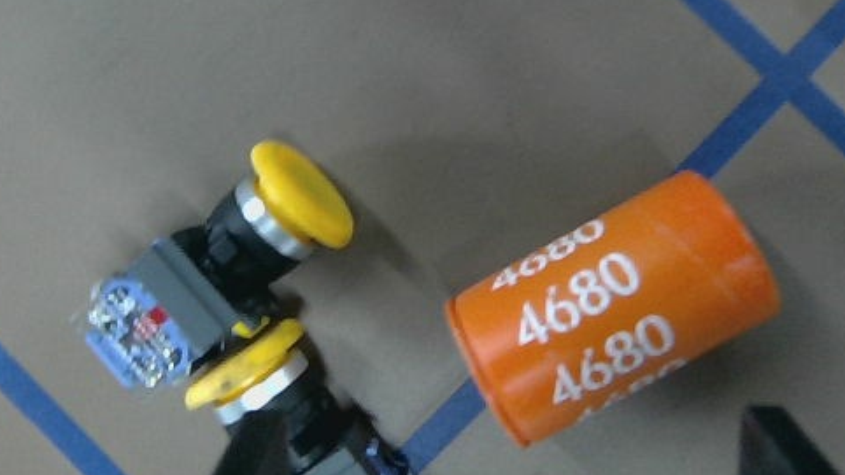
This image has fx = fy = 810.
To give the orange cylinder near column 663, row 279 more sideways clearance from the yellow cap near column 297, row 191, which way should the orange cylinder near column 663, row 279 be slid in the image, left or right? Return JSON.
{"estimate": "right"}
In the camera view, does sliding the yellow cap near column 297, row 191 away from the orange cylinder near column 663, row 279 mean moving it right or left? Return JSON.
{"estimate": "left"}
